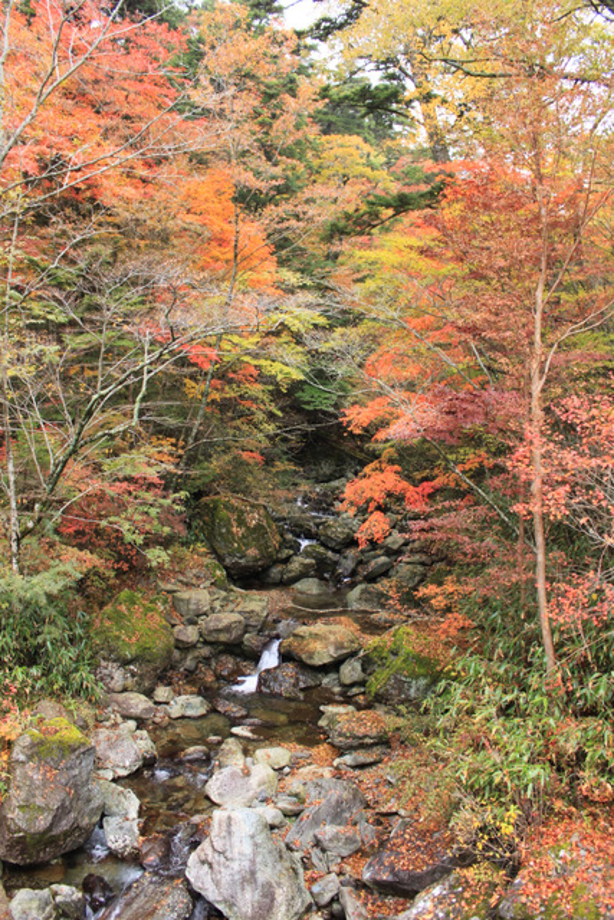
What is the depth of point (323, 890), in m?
5.28
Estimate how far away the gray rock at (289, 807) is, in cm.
646.5
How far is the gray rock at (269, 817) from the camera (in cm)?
622.3
